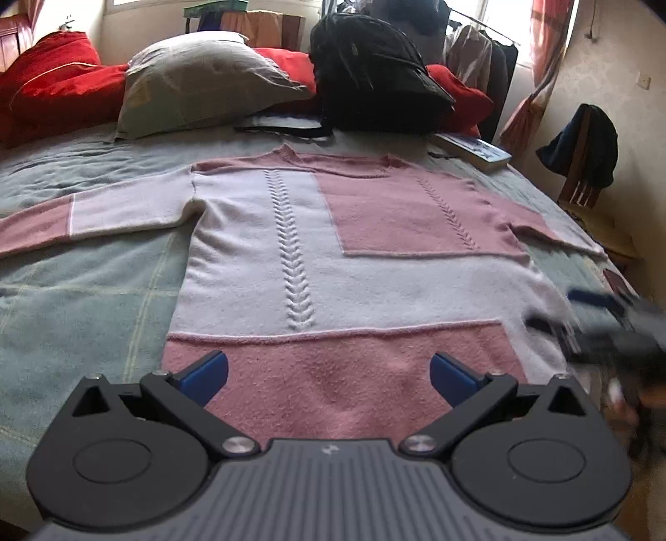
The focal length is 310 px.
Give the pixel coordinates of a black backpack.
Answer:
(375, 71)

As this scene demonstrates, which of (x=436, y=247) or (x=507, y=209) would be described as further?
(x=507, y=209)

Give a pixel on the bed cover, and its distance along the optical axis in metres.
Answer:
[83,300], 0.208 metres

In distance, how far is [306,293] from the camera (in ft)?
0.858

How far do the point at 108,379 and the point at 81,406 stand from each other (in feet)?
0.467

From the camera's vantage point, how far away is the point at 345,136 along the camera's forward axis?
2.080ft

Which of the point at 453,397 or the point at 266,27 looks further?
the point at 266,27

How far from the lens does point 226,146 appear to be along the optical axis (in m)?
0.506

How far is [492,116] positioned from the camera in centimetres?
170.8

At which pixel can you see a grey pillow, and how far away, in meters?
[200, 83], 0.537 meters

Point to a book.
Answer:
[475,152]

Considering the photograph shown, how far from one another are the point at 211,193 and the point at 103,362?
24.2 centimetres

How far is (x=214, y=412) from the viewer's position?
170 mm

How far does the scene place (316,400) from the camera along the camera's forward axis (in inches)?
7.64

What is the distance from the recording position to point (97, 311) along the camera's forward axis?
0.672ft

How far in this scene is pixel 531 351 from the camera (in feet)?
0.865

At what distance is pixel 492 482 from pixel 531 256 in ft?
1.529

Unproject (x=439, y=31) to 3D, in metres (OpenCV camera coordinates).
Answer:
(0.683, -1.573, 1.394)

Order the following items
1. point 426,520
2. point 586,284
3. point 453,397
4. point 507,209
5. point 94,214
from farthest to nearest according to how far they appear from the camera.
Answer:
point 507,209 > point 586,284 > point 94,214 > point 453,397 > point 426,520

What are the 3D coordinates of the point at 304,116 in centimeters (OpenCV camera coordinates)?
(-6.8, -41.9, 71.0)

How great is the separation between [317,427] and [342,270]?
151 millimetres
